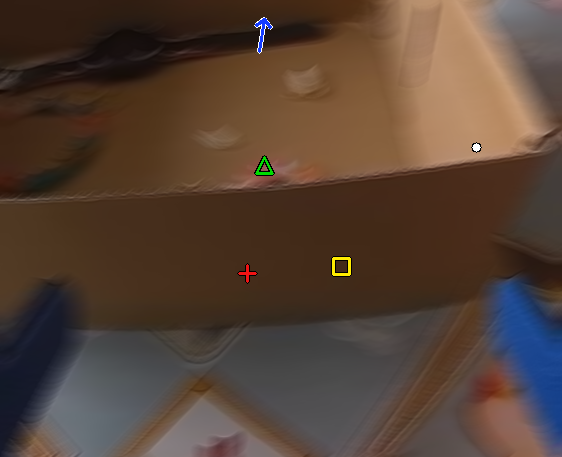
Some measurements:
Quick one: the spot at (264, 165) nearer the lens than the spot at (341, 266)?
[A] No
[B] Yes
A
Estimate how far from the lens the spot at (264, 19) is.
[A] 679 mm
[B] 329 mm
B
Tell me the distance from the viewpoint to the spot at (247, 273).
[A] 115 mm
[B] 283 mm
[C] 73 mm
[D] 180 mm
D
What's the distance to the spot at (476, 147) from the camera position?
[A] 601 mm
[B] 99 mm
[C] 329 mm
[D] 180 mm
D
